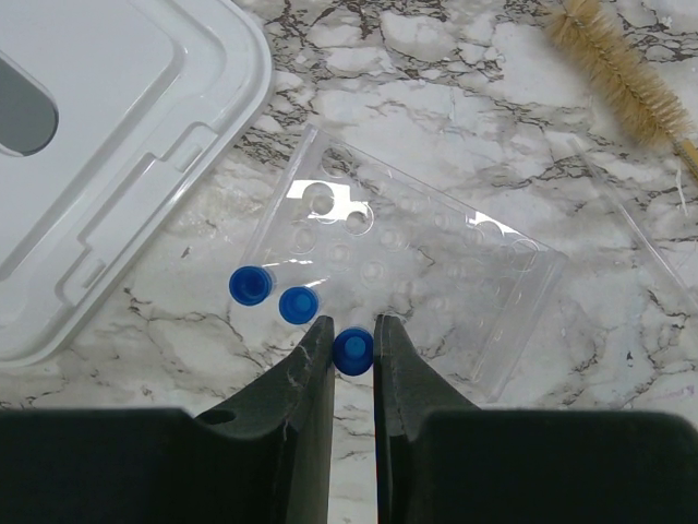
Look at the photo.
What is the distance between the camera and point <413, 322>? Around 9.6 inches
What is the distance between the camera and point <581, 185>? Around 9.5 inches
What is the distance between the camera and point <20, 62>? Around 9.2 inches
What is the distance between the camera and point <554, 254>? Around 9.5 inches
